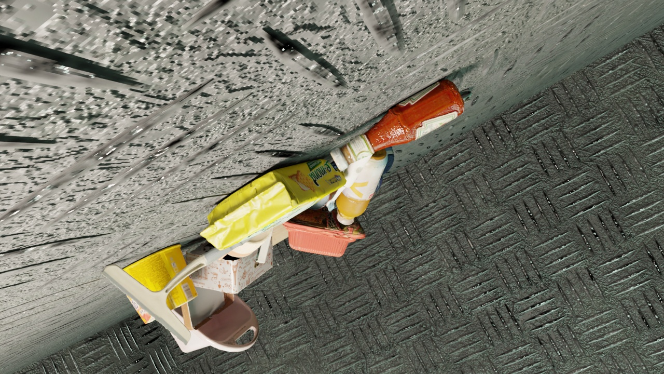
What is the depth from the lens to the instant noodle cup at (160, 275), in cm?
92.0
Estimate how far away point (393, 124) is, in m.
0.68
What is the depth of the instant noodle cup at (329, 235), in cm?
103.6
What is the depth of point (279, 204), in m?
0.73
